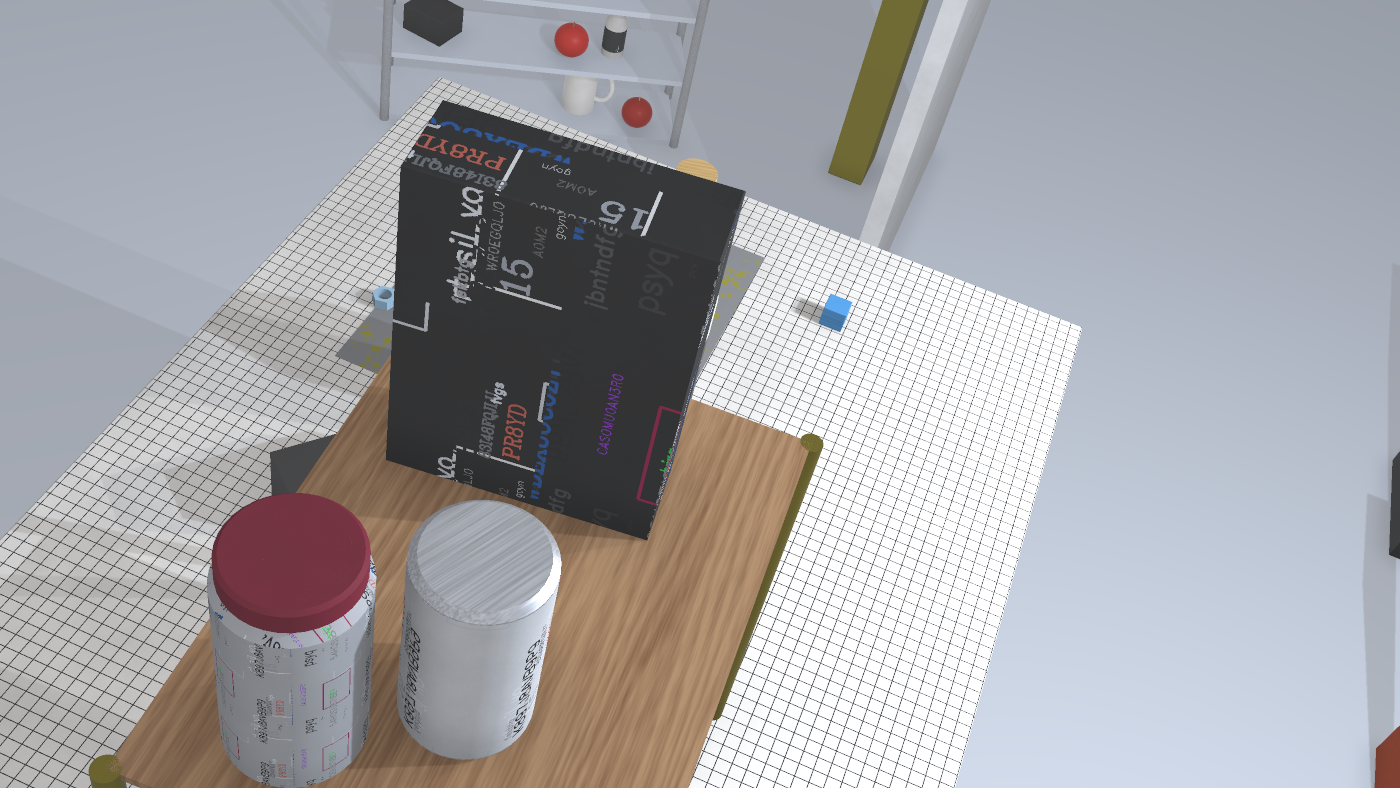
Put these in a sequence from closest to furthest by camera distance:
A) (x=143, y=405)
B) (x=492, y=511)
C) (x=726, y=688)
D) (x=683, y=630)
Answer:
1. (x=492, y=511)
2. (x=683, y=630)
3. (x=726, y=688)
4. (x=143, y=405)

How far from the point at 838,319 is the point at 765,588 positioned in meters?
0.477

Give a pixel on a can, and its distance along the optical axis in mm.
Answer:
(475,627), 616 mm

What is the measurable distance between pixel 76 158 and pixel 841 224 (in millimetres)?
1458

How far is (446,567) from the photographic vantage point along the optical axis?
625 mm

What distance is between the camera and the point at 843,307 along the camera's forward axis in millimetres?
1404

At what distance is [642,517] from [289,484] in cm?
41.7

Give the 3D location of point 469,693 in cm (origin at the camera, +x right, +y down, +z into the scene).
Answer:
(-10.2, 13.2, 65.3)

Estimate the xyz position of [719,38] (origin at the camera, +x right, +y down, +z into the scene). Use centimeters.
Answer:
(4.4, -80.9, 336.5)

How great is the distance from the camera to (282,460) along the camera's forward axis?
1.121 m

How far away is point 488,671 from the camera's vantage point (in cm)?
64.2

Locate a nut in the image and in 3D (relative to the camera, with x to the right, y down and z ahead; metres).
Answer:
(383, 302), at (-0.281, -0.081, 1.314)

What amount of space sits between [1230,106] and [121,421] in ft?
10.002

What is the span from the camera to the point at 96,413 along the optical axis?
2326 millimetres

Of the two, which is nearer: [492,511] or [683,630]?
[492,511]

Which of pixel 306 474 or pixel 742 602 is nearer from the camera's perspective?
pixel 742 602

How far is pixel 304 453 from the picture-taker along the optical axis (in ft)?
3.706

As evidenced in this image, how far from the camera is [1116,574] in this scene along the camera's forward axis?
2.495 metres

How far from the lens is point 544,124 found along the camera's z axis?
5.069 ft
